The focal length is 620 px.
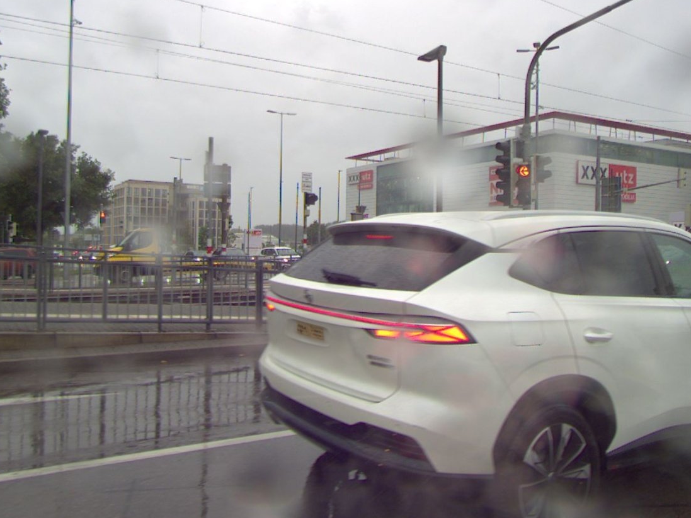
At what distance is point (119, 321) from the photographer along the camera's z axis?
7.75m

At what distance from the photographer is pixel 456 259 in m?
2.97

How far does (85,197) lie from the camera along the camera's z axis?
49054 millimetres

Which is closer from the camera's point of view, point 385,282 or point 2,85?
point 385,282

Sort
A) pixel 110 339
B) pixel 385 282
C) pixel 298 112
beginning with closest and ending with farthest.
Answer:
pixel 385 282, pixel 110 339, pixel 298 112

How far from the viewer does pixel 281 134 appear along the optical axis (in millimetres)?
20732

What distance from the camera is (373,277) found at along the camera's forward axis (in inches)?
131

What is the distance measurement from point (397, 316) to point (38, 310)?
5690 mm

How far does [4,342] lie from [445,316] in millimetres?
5792

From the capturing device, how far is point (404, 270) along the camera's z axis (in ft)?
9.95

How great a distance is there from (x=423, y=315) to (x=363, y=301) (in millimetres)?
292

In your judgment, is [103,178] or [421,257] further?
[103,178]

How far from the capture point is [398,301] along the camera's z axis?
284 cm

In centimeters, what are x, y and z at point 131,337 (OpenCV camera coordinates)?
(-263, 93, 752)

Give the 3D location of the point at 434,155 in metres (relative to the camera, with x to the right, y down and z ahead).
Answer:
(1.51, -1.69, 10.63)

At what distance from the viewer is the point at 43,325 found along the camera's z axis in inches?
280

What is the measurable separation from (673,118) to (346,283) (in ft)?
117

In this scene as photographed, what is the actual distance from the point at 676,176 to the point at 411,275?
1683 inches

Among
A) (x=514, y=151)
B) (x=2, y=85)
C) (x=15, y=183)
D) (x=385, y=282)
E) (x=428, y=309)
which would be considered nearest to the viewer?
(x=428, y=309)

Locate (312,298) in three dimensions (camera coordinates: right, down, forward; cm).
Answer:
(-17, 20, 321)

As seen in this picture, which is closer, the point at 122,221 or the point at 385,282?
the point at 385,282

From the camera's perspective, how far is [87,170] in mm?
50648

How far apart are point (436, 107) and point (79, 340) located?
6737mm
